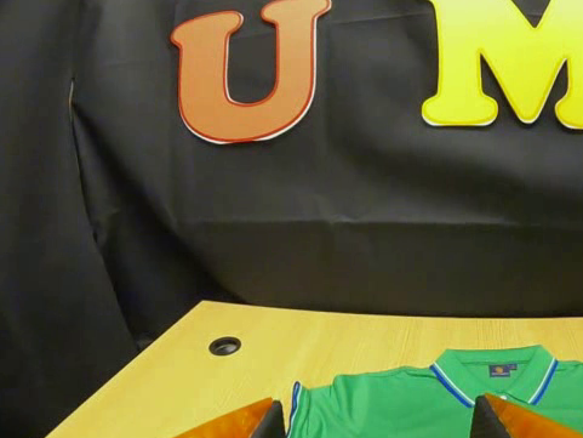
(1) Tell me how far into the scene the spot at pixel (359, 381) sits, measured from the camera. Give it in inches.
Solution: Somewhere near 17.1 in.
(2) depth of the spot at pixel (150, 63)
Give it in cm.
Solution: I'd say 67.5 cm.
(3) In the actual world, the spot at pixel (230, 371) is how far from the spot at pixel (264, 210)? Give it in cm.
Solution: I get 29.7 cm.
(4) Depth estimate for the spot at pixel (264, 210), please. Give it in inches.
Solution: Roughly 25.5 in.
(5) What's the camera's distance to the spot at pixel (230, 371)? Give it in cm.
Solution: The camera is 49.9 cm from the spot at pixel (230, 371).
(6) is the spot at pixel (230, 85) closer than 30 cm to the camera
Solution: no
